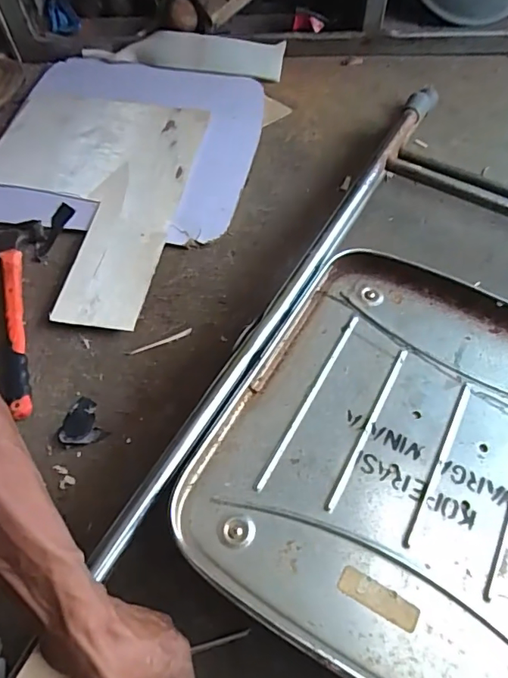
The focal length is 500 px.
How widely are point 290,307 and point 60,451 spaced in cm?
28.2

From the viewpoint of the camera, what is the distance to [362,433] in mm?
454

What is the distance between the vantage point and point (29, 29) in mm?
777

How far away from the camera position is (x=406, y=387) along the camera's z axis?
48.3 cm

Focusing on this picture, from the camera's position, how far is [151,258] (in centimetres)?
61.7

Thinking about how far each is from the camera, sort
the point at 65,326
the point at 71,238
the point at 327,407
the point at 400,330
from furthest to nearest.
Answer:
1. the point at 71,238
2. the point at 65,326
3. the point at 400,330
4. the point at 327,407

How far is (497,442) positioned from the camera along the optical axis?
455mm

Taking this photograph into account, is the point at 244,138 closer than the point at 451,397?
No

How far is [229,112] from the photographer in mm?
767

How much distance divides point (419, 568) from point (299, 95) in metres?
0.716

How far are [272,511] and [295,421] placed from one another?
0.280 ft

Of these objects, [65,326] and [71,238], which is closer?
[65,326]

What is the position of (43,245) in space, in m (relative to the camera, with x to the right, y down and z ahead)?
(-0.275, -0.122, 0.655)

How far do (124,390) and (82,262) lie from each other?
0.182 m

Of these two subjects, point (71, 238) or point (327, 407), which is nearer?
point (327, 407)

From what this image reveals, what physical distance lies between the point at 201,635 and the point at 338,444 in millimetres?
207

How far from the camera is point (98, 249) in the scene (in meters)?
0.633

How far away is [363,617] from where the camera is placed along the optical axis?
1.218ft

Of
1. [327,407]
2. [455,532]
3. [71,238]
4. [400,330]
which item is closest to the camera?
[455,532]

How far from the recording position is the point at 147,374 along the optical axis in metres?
0.561

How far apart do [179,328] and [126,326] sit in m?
0.060

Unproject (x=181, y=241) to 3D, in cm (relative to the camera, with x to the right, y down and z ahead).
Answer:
(-9.4, -12.6, 64.6)

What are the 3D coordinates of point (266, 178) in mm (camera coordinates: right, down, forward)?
(18, -228, 711)
